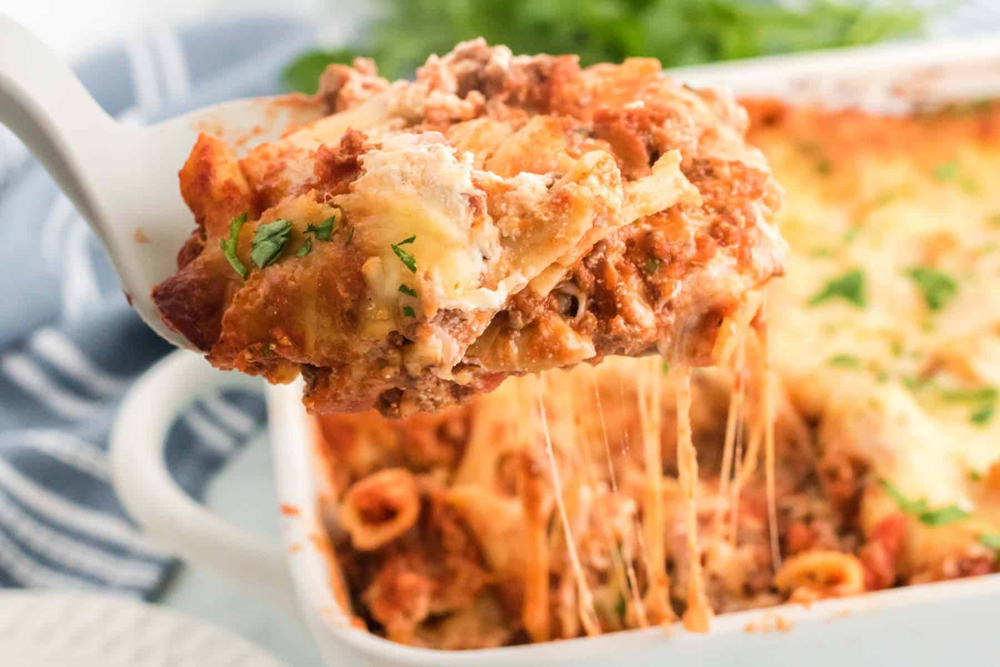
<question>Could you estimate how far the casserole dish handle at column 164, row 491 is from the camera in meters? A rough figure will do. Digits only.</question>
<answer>0.37</answer>
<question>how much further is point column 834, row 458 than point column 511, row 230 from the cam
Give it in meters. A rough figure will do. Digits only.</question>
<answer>0.11</answer>
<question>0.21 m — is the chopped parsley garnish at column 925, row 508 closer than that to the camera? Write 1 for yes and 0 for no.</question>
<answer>0</answer>
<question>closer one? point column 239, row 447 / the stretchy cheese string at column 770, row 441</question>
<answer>stretchy cheese string at column 770, row 441</answer>
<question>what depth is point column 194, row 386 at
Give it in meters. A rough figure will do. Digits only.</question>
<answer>0.40</answer>
